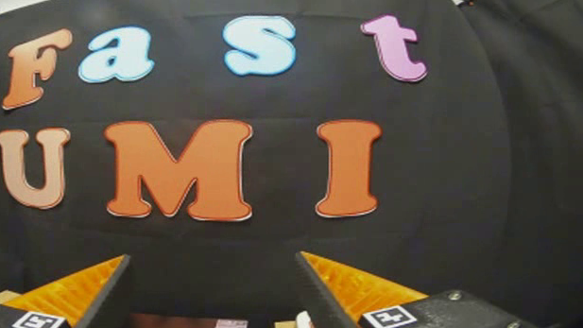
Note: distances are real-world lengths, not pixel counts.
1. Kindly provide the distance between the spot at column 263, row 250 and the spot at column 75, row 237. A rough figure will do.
0.48 meters
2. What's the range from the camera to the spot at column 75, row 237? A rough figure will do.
Depth: 0.63 meters.
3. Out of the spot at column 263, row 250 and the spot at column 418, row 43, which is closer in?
It's the spot at column 263, row 250.
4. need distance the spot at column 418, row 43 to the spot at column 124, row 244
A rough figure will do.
Somewhere around 1.02 meters.
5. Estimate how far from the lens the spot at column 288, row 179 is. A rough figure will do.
Depth: 0.71 meters.
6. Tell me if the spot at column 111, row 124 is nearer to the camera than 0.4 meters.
no
